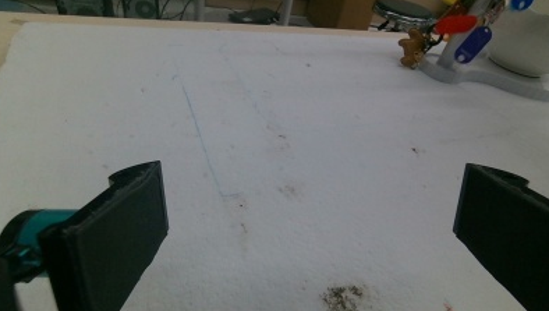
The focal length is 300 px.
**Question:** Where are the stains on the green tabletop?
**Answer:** The tabletop is white, not green, and there are dark stains near the bottom of the photo and fainter ones near the middle.

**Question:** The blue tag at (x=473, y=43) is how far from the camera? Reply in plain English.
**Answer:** Around 35.2 cm.

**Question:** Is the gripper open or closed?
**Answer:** The gripper is open.

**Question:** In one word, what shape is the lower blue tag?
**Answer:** Oval

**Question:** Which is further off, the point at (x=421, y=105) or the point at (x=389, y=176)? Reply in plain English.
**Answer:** I'd go with the point at (x=421, y=105).

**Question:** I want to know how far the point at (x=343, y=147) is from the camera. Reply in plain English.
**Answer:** 24.2 cm.

